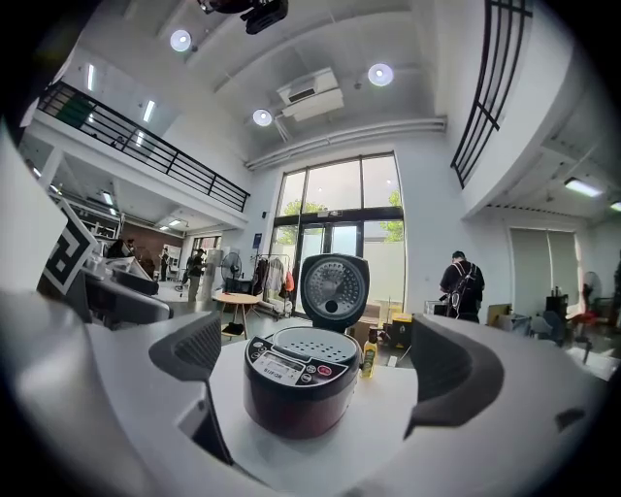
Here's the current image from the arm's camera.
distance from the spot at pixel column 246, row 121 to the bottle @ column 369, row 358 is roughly 6.2 m
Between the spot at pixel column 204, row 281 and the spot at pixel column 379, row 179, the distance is 6.0 m.
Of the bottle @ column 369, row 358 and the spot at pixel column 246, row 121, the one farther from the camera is the spot at pixel column 246, row 121.
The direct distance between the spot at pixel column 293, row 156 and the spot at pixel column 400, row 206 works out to 3.4 m.
